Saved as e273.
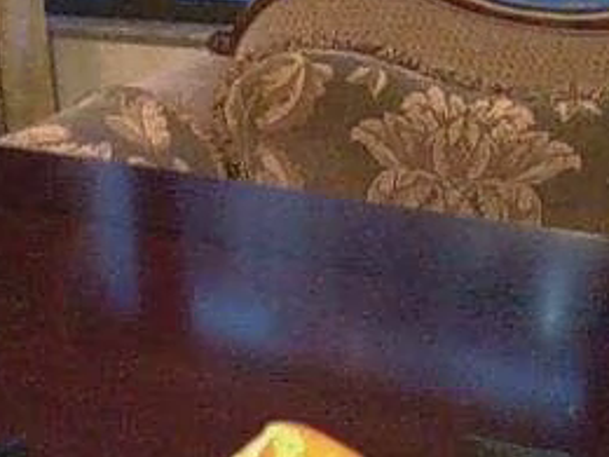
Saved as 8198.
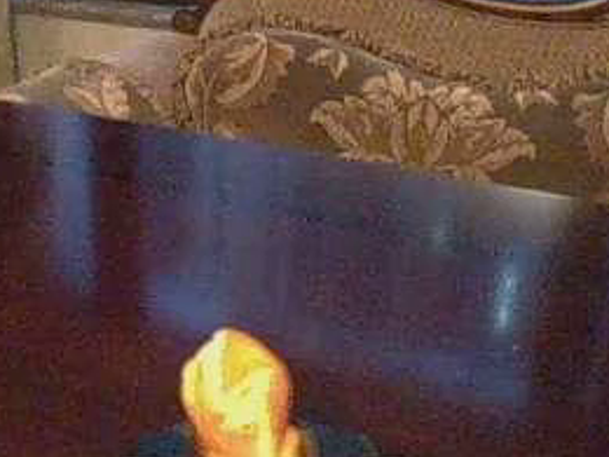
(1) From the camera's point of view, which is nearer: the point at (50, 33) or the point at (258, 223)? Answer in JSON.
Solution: {"result": "point at (258, 223)"}
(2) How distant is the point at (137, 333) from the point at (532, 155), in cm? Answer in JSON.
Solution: {"result_cm": 103.0}
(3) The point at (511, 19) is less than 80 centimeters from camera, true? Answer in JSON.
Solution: {"result": false}
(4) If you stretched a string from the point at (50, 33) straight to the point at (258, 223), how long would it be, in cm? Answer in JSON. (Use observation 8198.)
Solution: {"result_cm": 217.7}
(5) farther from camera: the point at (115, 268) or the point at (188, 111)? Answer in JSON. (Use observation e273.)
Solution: {"result": "point at (188, 111)"}
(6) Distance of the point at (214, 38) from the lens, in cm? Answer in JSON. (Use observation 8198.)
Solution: {"result_cm": 135.9}
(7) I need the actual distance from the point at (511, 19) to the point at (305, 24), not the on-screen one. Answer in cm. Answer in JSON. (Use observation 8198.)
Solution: {"result_cm": 30.1}
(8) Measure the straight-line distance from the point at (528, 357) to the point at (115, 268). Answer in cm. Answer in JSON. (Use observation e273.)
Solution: {"result_cm": 16.2}
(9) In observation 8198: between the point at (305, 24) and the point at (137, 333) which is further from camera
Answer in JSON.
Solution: {"result": "point at (305, 24)"}
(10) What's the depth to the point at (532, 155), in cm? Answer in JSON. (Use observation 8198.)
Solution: {"result_cm": 123.2}
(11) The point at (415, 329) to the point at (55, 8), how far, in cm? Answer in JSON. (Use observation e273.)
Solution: {"result_cm": 231.9}
